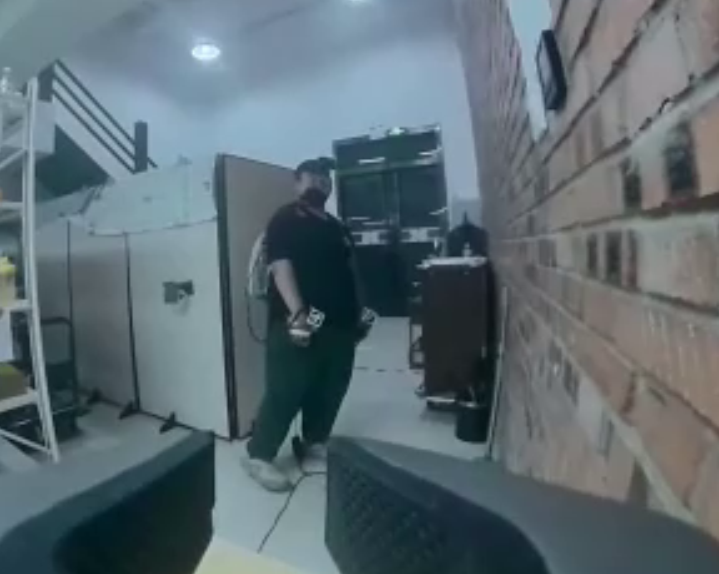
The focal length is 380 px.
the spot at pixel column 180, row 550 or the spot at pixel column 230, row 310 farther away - the spot at pixel column 230, row 310
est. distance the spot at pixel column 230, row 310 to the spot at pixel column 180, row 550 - 217 cm
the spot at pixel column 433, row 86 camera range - 504 cm
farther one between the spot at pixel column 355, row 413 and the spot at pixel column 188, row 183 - the spot at pixel column 355, row 413
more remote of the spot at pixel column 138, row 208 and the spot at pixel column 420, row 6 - the spot at pixel column 420, row 6
